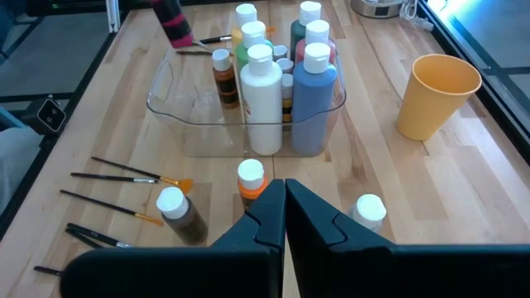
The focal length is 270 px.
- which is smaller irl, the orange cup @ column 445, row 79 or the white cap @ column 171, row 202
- The white cap
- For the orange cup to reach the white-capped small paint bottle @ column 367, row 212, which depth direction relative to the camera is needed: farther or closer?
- Closer
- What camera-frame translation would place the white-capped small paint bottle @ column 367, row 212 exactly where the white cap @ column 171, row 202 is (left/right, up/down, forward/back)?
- Left 18.5 cm, up 0.6 cm and forward 1.7 cm
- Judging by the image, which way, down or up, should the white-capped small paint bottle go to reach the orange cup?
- Up
